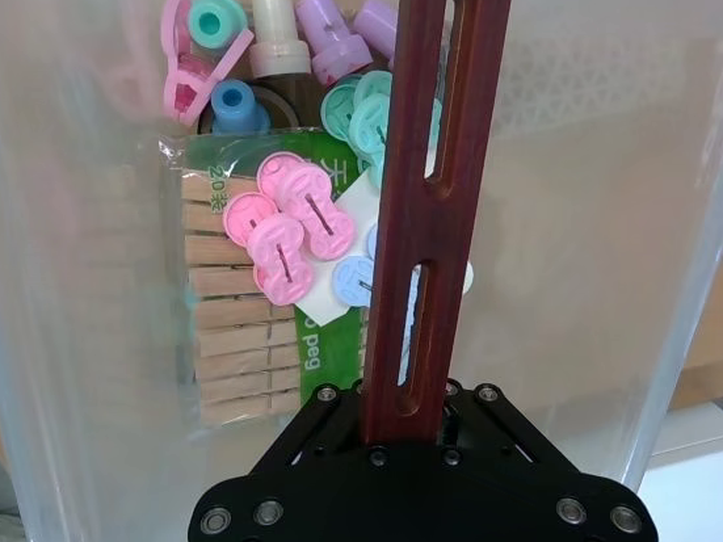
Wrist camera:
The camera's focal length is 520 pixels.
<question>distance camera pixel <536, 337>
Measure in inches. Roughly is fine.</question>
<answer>The camera is 13 inches from pixel <536, 337>.</answer>
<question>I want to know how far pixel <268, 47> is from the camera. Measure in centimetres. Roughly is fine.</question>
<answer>Around 22 centimetres.</answer>
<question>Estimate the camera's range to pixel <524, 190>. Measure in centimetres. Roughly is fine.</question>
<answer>Roughly 29 centimetres from the viewpoint.</answer>
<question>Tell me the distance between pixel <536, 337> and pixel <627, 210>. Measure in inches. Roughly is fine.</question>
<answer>My estimate is 4 inches.</answer>
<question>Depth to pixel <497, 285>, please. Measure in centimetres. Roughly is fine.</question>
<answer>About 31 centimetres from the camera.</answer>
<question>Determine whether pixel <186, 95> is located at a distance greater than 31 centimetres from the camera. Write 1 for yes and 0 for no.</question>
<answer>0</answer>
